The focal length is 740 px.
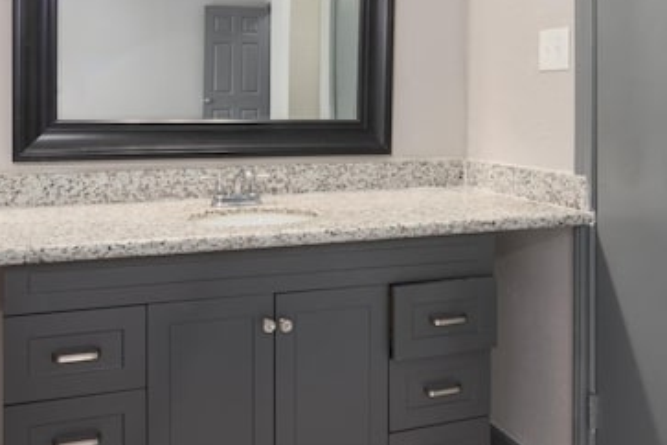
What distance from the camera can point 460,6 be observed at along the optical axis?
8.01 ft

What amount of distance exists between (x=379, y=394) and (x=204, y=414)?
418mm

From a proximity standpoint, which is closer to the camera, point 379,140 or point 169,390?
point 169,390

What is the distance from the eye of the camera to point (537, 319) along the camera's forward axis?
217 centimetres

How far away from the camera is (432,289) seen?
182 cm

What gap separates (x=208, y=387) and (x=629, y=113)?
1170mm

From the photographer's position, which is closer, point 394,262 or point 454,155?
point 394,262

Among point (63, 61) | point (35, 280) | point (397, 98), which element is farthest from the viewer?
point (397, 98)

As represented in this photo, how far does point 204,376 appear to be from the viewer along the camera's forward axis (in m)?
1.68

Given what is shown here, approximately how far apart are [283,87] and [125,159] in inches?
20.2

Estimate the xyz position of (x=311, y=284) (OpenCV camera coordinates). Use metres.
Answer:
(-0.05, 0.14, 1.73)

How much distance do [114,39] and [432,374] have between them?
1.25 meters

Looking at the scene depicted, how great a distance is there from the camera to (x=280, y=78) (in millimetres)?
2247

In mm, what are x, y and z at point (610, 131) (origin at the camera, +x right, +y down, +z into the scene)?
(692, -227, 1808)

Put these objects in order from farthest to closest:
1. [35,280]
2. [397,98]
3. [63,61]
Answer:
[397,98] → [63,61] → [35,280]

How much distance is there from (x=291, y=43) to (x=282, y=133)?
0.28m

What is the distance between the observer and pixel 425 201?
7.09 ft

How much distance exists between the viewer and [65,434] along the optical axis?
62.6 inches

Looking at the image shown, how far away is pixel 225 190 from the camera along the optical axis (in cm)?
222

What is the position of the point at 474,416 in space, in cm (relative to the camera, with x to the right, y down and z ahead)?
(36, 49, 191)

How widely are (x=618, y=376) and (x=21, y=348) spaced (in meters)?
1.39

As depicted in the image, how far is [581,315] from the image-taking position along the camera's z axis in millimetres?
1961
